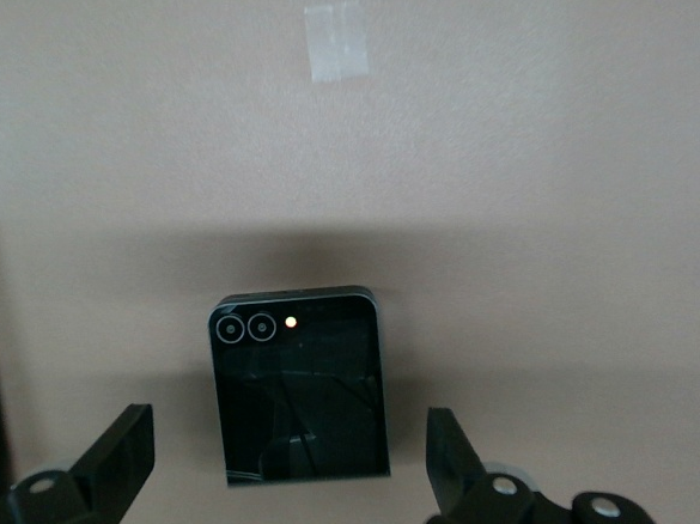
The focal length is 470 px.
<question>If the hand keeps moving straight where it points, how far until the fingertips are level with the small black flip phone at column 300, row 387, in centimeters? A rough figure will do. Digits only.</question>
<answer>2</answer>
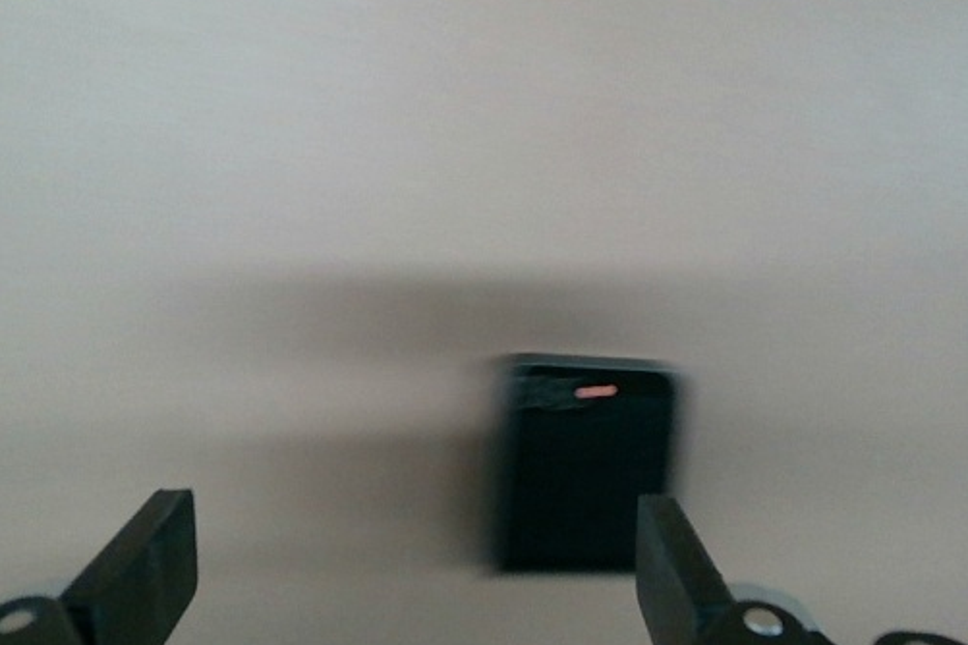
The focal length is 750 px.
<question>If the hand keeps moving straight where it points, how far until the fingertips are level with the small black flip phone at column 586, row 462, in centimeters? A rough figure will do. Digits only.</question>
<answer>10</answer>
